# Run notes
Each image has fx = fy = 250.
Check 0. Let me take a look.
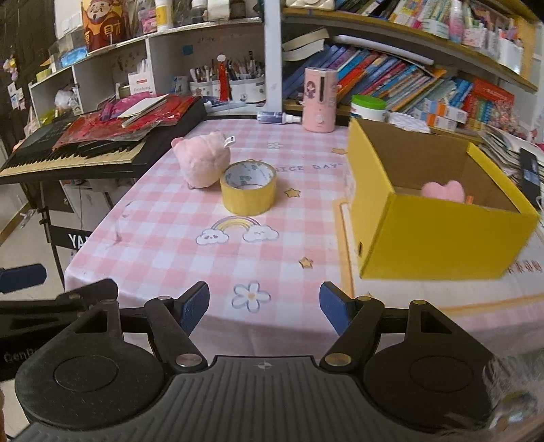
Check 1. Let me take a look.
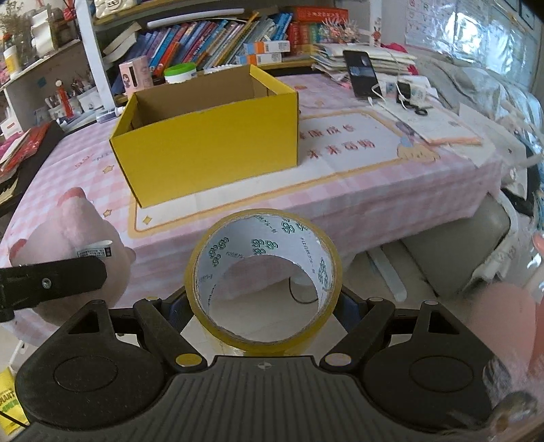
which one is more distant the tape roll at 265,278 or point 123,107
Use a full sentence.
Comparing how far the tape roll at 265,278 and point 123,107 are from the camera, the farther is point 123,107.
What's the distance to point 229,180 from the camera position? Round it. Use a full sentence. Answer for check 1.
Point 229,180 is at a depth of 14 in.
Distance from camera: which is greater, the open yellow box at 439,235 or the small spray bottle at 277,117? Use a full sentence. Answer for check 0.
Looking at the open yellow box at 439,235 and the small spray bottle at 277,117, the one further back is the small spray bottle.
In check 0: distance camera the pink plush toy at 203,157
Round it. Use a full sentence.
The scene depth at the pink plush toy at 203,157 is 13 in.
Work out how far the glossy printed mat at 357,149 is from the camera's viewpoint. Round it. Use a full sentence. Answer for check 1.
The distance from the camera to the glossy printed mat at 357,149 is 16 in.
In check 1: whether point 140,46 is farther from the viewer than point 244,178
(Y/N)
Y
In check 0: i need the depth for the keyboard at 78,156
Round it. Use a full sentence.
The distance between the lens and the keyboard at 78,156 is 22 in.
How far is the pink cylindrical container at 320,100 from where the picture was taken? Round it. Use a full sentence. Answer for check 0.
The picture puts the pink cylindrical container at 320,100 at a depth of 22 in.
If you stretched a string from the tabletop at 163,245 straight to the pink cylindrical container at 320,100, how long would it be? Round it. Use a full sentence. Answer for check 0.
The distance from the tabletop at 163,245 to the pink cylindrical container at 320,100 is 19 in.
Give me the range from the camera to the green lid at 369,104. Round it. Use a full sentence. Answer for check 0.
Looking through the camera, the green lid at 369,104 is about 21 in away.
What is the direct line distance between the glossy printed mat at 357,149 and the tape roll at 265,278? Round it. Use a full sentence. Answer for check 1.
Taking depth into account, the glossy printed mat at 357,149 and the tape roll at 265,278 are 11 in apart.
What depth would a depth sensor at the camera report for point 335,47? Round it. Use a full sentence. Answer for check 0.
As far as I can tell, point 335,47 is 23 in from the camera.
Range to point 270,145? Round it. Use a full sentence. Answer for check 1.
The camera sees point 270,145 at a depth of 13 in.
